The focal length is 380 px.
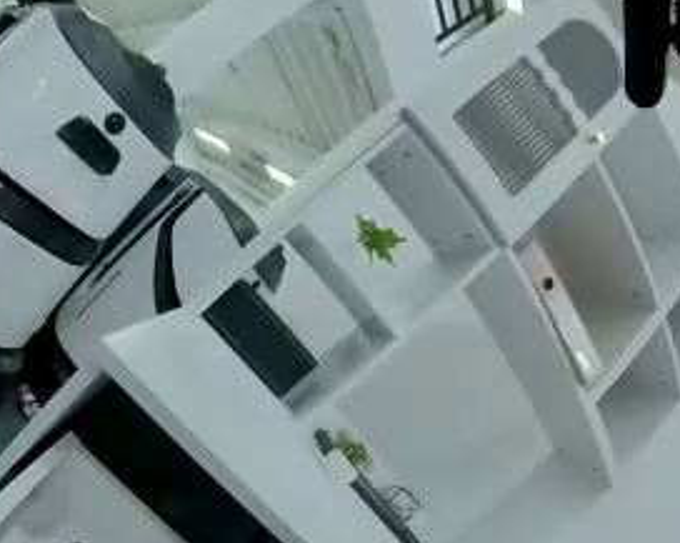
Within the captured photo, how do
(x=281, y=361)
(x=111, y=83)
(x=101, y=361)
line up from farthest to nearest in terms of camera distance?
(x=111, y=83) > (x=281, y=361) > (x=101, y=361)

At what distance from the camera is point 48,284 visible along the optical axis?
0.797 meters

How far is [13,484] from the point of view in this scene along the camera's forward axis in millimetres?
162

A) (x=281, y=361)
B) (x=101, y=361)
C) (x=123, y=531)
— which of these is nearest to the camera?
(x=101, y=361)

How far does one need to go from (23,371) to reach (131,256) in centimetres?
57.2

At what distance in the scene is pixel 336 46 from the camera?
2.702 m

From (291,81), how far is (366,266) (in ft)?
10.808

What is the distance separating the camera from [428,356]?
1082 mm

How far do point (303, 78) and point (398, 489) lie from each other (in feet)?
10.887

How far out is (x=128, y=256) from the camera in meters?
1.190

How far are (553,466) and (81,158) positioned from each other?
4.754 ft

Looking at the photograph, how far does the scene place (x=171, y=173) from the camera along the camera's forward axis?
4.505 ft

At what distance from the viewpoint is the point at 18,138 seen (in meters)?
0.623

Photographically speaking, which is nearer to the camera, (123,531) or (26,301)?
(123,531)

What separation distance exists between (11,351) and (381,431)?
110.7 cm

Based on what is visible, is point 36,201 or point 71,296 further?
point 71,296

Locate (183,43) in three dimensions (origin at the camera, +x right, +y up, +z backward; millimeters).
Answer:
(-603, 1040, -1542)

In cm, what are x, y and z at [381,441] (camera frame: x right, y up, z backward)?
(13.4, -46.3, -100.9)

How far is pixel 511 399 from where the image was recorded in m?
1.064

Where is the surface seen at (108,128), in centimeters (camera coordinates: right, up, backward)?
(-49.3, 35.7, -76.7)

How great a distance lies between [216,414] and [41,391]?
110.5 cm

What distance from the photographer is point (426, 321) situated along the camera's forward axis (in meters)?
0.670

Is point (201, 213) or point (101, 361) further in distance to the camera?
point (201, 213)
